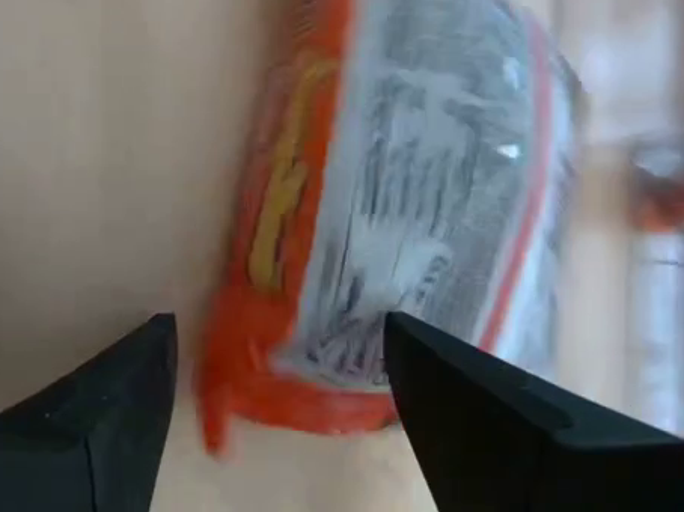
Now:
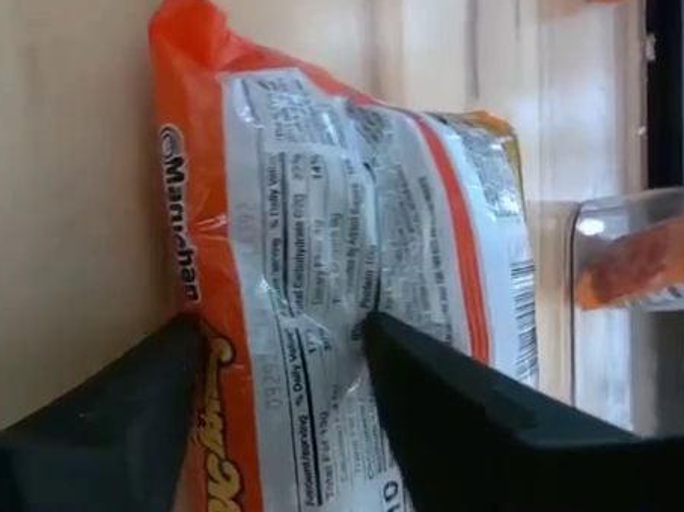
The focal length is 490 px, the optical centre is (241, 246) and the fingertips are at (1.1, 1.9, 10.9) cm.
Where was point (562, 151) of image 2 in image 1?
[625, 97]
